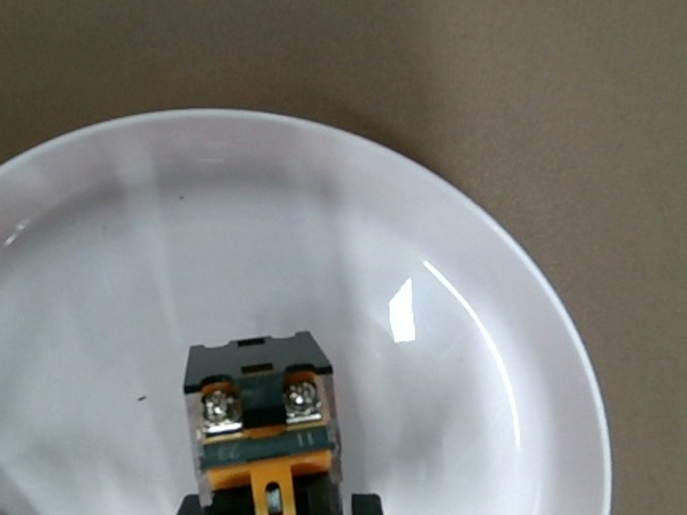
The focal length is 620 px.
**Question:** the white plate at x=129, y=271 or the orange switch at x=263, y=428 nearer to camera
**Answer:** It looks like the orange switch is nearer.

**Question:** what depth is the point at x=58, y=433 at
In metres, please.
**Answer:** The camera is 0.155m from the point at x=58, y=433.

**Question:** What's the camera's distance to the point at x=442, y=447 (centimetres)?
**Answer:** 15.9cm.

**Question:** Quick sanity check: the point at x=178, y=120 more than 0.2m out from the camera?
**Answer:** No.

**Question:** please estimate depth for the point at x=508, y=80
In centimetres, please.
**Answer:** Maybe 15.0cm.

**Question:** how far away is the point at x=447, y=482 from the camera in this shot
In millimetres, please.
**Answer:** Maybe 160mm.

